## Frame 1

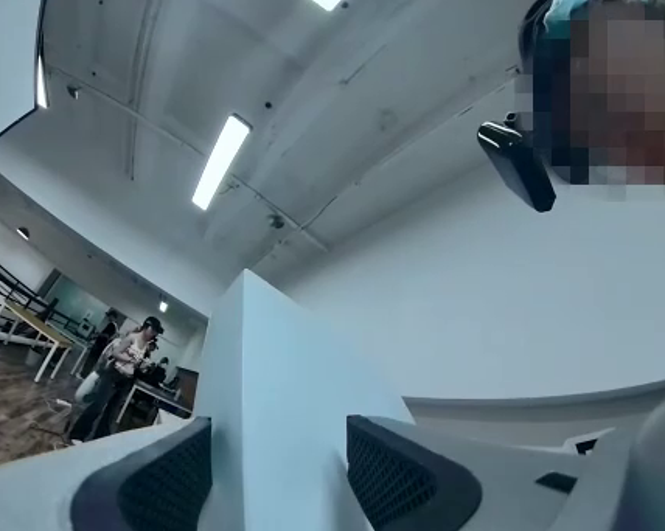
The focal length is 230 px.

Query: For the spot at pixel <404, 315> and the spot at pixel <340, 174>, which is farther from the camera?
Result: the spot at pixel <340, 174>
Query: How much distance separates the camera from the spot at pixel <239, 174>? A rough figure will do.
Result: approx. 2.4 m
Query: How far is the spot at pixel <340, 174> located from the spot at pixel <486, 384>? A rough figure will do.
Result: approx. 2.1 m
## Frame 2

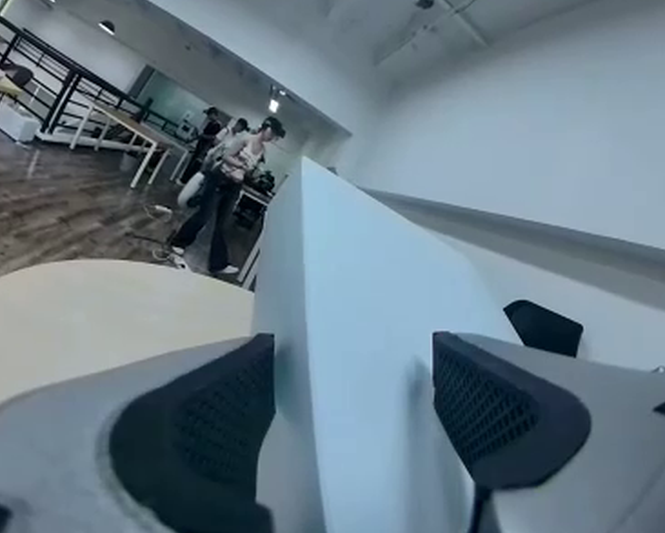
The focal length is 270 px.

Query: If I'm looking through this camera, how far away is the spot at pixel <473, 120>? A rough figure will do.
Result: approx. 1.5 m
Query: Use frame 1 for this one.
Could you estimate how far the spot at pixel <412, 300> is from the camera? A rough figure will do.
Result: approx. 1.4 m
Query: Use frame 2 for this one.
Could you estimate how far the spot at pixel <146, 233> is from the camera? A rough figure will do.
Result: approx. 2.4 m
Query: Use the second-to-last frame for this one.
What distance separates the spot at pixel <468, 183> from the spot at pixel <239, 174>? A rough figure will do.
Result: approx. 2.1 m
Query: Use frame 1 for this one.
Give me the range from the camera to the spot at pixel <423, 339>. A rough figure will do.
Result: approx. 1.2 m
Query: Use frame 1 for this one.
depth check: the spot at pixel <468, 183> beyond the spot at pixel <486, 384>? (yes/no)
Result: yes
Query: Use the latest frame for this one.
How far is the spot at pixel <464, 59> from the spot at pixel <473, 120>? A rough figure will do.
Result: approx. 1.0 m
